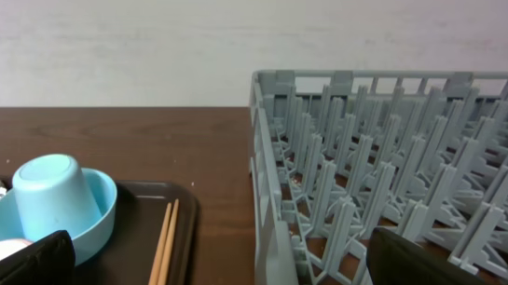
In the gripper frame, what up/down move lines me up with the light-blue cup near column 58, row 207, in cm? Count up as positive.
-9.0

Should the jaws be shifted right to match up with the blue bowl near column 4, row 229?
No.

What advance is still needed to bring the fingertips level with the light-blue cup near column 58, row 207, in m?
0.146

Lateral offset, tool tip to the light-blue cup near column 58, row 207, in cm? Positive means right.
-13.8

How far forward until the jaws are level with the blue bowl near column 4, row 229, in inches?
5.9

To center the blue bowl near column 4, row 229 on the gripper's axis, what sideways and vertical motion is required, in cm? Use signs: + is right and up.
[-19.8, -11.9]

